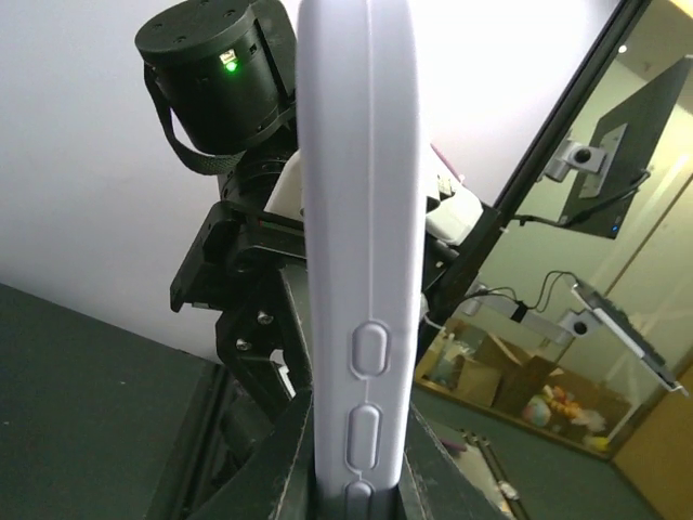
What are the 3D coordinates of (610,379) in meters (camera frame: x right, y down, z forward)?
(1.963, 0.874, 3.150)

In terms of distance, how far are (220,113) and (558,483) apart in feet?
10.462

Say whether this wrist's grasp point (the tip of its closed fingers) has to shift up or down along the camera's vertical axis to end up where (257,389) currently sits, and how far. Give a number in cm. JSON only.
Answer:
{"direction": "down", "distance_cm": 2.2}

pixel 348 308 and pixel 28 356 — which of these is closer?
pixel 348 308

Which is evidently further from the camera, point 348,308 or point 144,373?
point 144,373

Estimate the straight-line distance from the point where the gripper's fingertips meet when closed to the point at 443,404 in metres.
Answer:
3.012

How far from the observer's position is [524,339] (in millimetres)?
3053

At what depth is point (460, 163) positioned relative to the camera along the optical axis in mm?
699

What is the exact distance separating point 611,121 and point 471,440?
2.192 feet

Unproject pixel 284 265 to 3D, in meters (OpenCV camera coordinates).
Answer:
(-0.026, 0.001, 0.173)

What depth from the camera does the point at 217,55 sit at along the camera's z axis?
0.193 m

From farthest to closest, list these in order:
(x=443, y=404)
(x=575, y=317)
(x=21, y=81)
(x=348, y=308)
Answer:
1. (x=443, y=404)
2. (x=575, y=317)
3. (x=21, y=81)
4. (x=348, y=308)

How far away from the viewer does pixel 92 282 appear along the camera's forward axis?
2.306 feet

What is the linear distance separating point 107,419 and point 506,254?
8.384ft

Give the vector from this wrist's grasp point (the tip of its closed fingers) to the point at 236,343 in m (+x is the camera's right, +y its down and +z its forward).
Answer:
(-0.050, 0.003, 0.094)

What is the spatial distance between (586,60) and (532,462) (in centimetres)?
277.8

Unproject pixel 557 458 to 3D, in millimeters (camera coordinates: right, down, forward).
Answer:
(1483, 1389, 2984)

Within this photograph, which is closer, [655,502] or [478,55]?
[478,55]

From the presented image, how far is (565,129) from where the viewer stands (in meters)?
0.672

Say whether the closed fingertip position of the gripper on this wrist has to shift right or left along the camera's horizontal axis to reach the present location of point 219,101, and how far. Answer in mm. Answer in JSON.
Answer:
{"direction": "left", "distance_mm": 63}

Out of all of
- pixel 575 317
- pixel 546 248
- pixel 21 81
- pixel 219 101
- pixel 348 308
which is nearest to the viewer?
pixel 348 308

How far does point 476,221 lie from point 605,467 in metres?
3.752

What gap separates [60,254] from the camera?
0.682 metres

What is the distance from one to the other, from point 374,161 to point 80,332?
700mm

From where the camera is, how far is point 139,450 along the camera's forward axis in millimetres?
493

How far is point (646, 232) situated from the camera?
8.943 ft

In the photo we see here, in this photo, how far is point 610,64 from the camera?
2.129 feet
